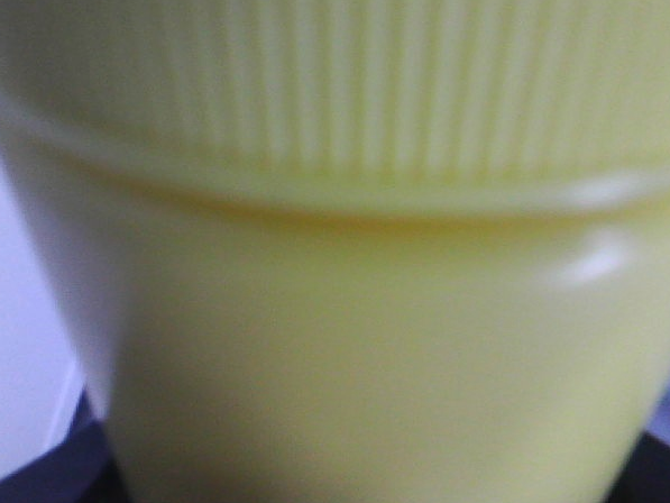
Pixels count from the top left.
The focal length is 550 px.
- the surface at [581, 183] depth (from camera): 9.5 cm
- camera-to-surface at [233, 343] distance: 5.4 cm
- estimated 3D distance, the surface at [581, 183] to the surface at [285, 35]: 5.6 cm
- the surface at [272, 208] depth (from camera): 7.5 cm
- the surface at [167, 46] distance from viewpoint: 7.6 cm
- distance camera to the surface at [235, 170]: 7.9 cm
